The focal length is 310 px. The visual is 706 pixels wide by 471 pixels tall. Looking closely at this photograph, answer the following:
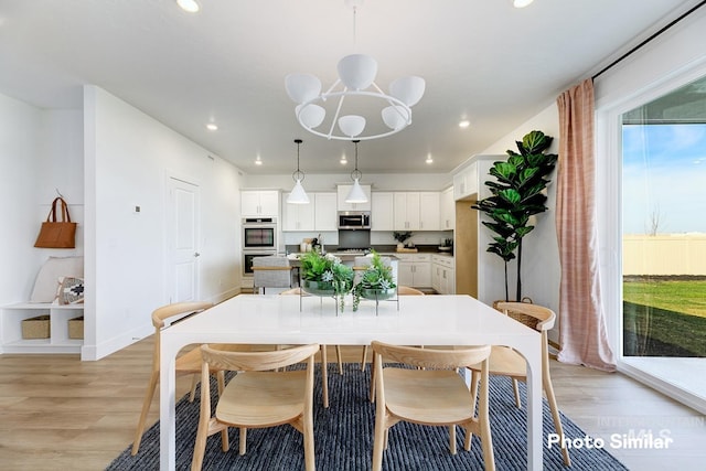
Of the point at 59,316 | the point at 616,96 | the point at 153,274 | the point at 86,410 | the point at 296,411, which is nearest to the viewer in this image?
the point at 296,411

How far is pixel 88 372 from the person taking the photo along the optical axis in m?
2.79

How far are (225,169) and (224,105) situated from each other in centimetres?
278

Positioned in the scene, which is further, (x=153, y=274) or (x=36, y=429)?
(x=153, y=274)

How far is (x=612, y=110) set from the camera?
110 inches

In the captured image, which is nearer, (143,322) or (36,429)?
(36,429)

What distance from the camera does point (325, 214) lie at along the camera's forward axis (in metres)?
6.86

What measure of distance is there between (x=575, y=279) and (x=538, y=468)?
200 centimetres

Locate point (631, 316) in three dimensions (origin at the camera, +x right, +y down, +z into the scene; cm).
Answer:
(244, 71, 272)

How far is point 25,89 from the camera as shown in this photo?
3.16m

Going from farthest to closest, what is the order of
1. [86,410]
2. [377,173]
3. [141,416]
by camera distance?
1. [377,173]
2. [86,410]
3. [141,416]

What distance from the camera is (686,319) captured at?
2.30 metres

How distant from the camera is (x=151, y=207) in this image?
3947 millimetres

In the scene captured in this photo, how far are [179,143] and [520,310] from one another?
475 centimetres

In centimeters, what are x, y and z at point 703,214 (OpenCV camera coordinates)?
(244, -15, 216)

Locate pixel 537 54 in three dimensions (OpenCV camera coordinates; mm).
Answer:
(1494, -1463, 2512)

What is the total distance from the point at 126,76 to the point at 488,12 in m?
3.10

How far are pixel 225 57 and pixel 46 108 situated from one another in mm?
2761

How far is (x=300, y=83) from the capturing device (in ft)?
5.56

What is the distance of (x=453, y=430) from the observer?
1712mm

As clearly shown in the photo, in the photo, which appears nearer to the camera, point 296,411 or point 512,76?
point 296,411

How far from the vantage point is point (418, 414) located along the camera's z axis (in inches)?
53.8

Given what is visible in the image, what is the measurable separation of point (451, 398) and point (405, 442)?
0.56 meters
